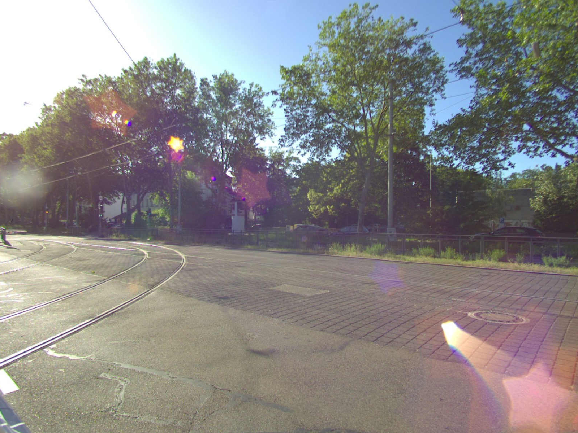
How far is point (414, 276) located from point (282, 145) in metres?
24.9

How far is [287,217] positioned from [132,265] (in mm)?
53865

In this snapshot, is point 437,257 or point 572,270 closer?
point 572,270

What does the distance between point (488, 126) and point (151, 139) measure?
29.5 meters

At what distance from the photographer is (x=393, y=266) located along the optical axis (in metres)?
11.2

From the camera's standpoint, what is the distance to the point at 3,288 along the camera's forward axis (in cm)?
728

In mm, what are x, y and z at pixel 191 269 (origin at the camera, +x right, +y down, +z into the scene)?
(-2810, 1491, 10238)

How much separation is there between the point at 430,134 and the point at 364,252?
18.4 metres

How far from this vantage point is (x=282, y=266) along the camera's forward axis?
11.3m

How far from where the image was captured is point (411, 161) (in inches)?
1832

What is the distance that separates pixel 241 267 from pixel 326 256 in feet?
16.0

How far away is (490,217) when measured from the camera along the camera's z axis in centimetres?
2148

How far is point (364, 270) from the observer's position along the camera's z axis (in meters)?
10.2

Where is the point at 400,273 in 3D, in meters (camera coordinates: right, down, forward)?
(2.94, 1.46, 9.66)

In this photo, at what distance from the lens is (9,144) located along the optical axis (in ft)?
187

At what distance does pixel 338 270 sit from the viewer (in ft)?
33.4

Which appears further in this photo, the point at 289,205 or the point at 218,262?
the point at 289,205

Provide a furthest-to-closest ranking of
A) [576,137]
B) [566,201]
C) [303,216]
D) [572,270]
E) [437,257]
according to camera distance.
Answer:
[303,216] > [566,201] > [576,137] > [437,257] > [572,270]

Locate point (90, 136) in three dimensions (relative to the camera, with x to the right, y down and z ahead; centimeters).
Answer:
(-2181, -848, 3851)

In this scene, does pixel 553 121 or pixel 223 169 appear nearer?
pixel 553 121

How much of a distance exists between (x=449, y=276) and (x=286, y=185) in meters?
53.0

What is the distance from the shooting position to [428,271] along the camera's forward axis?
10.2m

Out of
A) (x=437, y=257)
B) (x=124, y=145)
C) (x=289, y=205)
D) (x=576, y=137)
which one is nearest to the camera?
(x=437, y=257)
